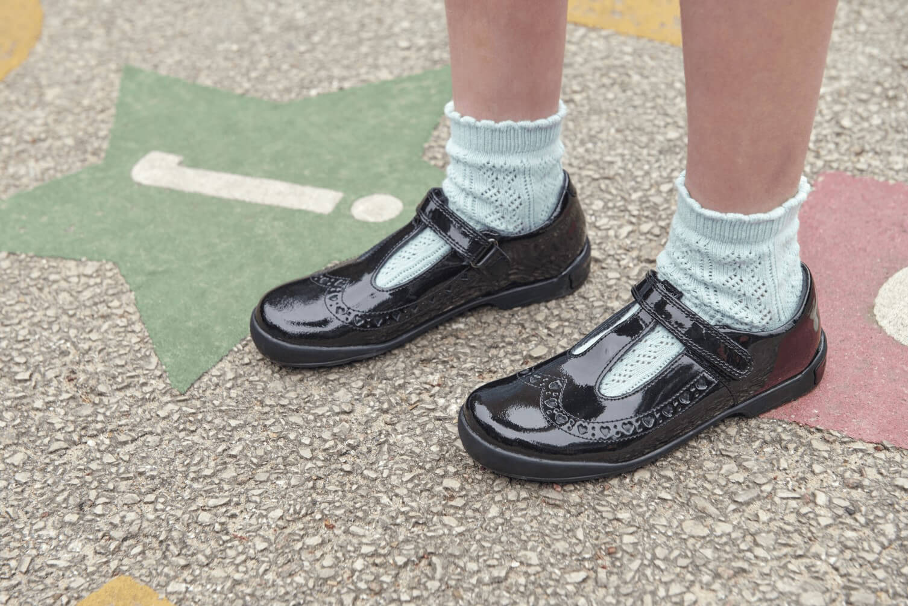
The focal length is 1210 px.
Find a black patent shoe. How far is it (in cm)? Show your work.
Location: (649, 415)
Edge pixels: (464, 445), (823, 334)
Span in pixels = sqrt((823 - 464)^2 + (445 - 334)^2) = 376 px
Physical span: about 19.6 cm
Depth = focal length * physical span / span in pixels = 1210 * 19.6 / 376 = 63.1 cm
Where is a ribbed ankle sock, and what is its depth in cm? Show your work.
Location: (720, 278)
Edge pixels: (600, 393), (809, 191)
Span in pixels = sqrt((809 - 600)^2 + (393 - 191)^2) = 291 px
Physical span: about 14.8 cm
Depth = focal length * physical span / span in pixels = 1210 * 14.8 / 291 = 61.5 cm
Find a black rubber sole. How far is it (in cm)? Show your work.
Location: (608, 469)
Edge pixels: (490, 469), (820, 379)
Span in pixels = sqrt((820 - 490)^2 + (469 - 379)^2) = 342 px
Physical span: about 17.8 cm
Depth = focal length * physical span / span in pixels = 1210 * 17.8 / 342 = 63.0 cm
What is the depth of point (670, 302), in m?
0.629
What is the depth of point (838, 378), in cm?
69.0
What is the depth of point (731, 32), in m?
0.551
